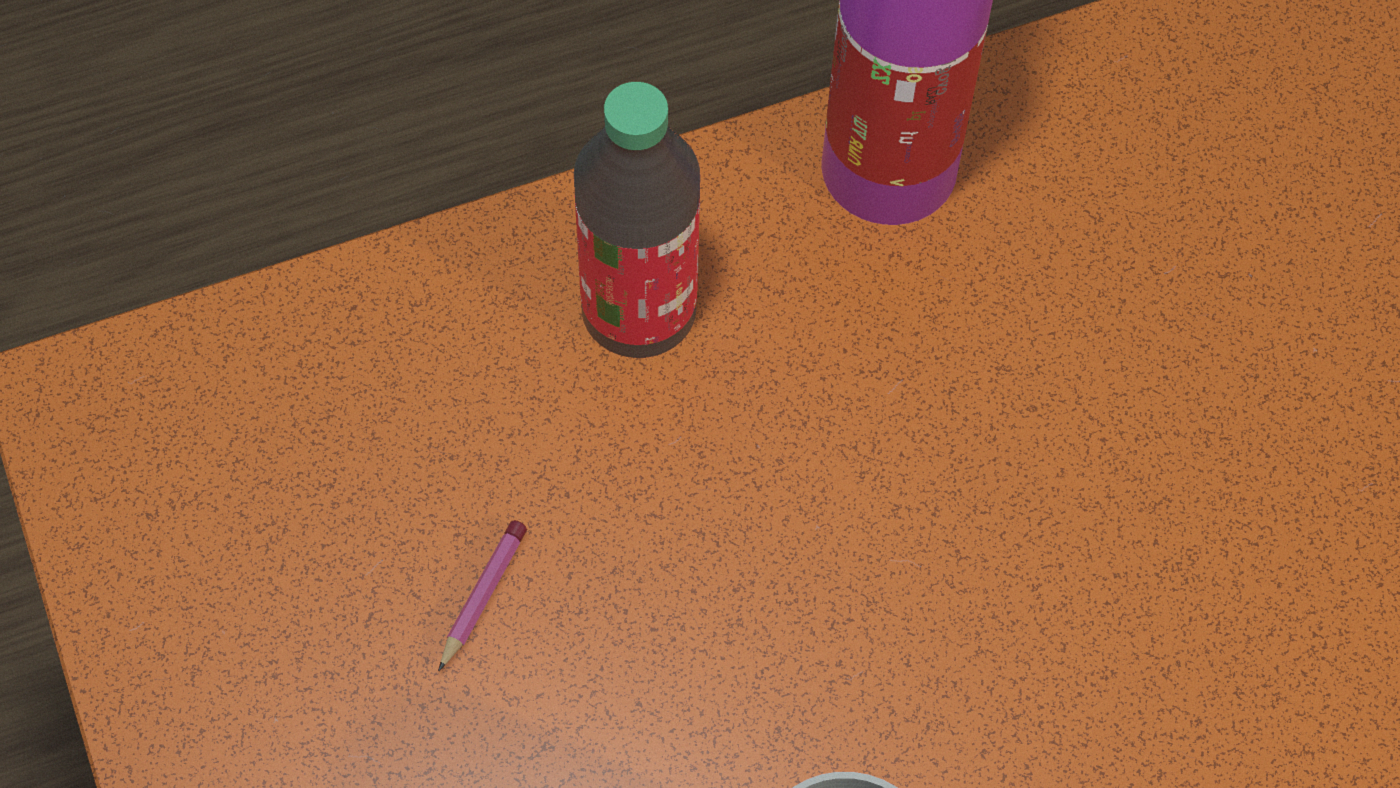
A string stretched from the spot at (824, 72) to the pencil at pixel (483, 590) would measure 1.14 m.
Seen from the camera, the pencil at pixel (483, 590) lies at a depth of 1.21 m.
Between the spot at (824, 72) and the bottle at pixel (637, 227), the more distant from the lens is the spot at (824, 72).
The distance between the camera and the spot at (847, 160) comes out to 1.29 m.
The camera is separated from the spot at (1255, 669) by 1.21 m.
Out of the spot at (441, 145) and the spot at (952, 63), closest to the camera is the spot at (952, 63).
Seen from the camera, the spot at (319, 225) lies at a depth of 2.17 m.
